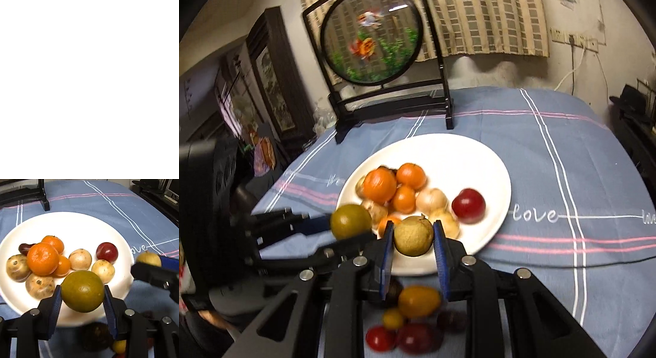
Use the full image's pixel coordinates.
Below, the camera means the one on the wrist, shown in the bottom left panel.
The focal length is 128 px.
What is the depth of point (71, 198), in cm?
41.9
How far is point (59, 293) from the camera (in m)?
0.106
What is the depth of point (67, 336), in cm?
15.5
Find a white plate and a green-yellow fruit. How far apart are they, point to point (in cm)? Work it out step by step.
White plate: pixel (73, 223), depth ≈ 29.8 cm
Green-yellow fruit: pixel (82, 291), depth ≈ 9.7 cm
Difference across the image ≈ 10.5 cm
Depth difference = 29.8 - 9.7 = 20.1 cm
Total distance = √(difference across the image² + depth difference²) = √(10.5² + 20.1²) = 22.7 cm
